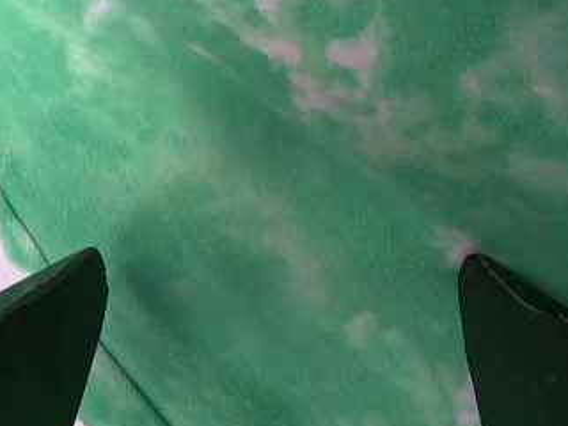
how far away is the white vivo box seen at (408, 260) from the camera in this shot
No white vivo box in view, so I can't say.
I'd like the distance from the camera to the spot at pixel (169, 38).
Roughly 13.2 cm from the viewpoint.
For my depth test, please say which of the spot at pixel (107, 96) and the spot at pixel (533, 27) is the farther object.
The spot at pixel (107, 96) is more distant.
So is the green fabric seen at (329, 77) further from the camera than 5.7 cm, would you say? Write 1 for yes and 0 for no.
1
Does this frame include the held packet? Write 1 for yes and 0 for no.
0
